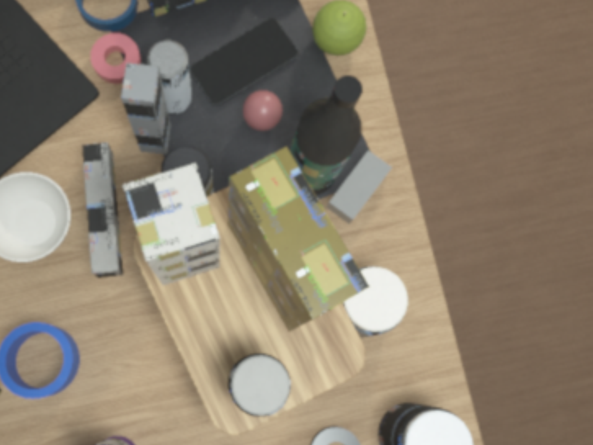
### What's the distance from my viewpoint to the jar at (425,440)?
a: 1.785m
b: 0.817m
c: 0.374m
b

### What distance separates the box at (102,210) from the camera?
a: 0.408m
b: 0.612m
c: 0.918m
c

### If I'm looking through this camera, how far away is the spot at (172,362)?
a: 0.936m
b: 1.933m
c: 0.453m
a

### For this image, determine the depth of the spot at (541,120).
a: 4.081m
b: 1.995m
b

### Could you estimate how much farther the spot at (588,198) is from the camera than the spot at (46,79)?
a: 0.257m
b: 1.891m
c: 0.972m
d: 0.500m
c

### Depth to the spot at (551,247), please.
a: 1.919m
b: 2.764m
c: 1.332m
a

